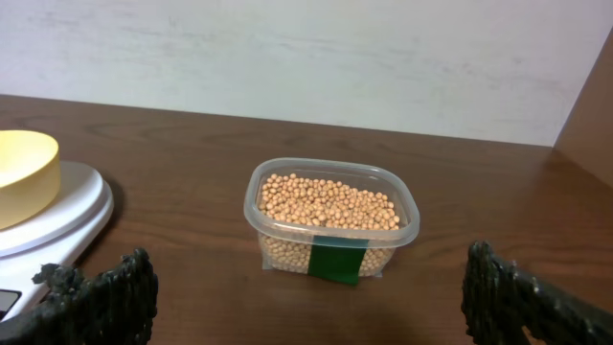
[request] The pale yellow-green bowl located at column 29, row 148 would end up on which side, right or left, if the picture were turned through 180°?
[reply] right
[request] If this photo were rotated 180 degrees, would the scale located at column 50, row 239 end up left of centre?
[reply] no
